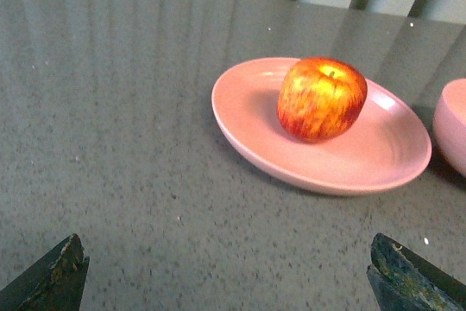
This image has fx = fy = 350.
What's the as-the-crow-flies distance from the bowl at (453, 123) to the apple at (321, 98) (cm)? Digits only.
11.3
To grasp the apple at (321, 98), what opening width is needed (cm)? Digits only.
6.7
